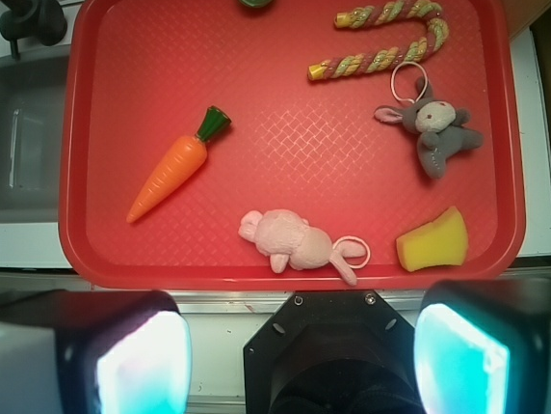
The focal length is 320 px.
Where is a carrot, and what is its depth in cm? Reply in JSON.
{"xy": [170, 172], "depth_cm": 29.4}
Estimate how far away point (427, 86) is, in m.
0.301
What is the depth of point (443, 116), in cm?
27.6
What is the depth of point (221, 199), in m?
0.309
